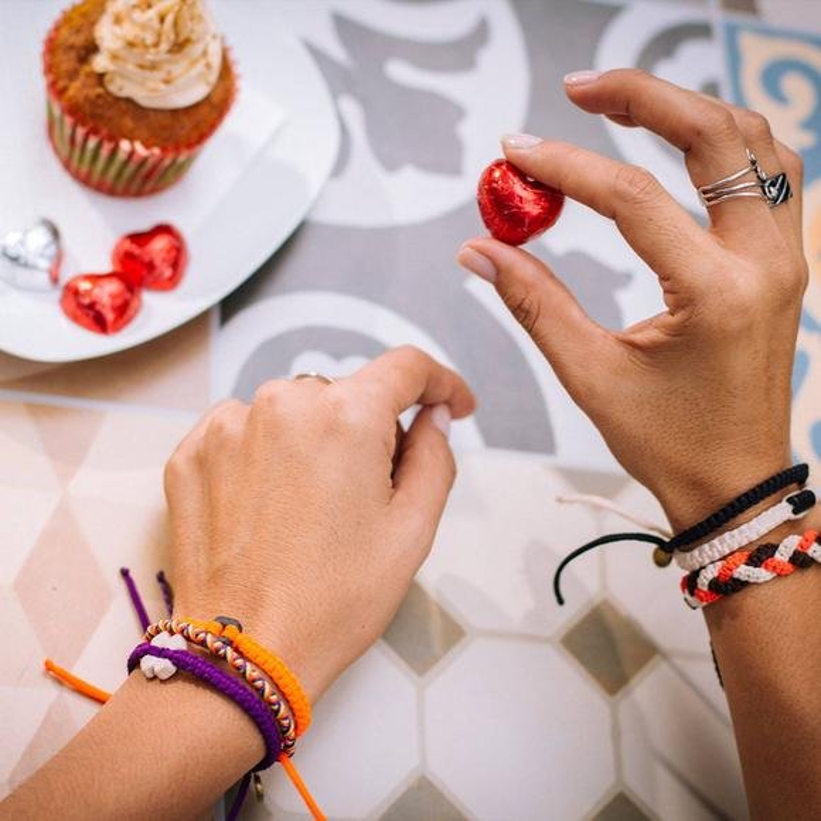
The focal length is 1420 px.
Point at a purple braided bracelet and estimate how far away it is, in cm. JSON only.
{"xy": [225, 690], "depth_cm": 47.8}
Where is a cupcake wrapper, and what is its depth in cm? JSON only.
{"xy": [113, 157], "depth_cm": 58.6}
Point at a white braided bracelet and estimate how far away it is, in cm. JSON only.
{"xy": [748, 531], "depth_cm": 51.5}
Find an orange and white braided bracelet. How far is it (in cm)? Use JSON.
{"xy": [238, 667], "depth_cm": 47.7}
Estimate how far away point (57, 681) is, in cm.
54.2
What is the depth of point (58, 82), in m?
0.581
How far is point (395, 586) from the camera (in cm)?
52.3
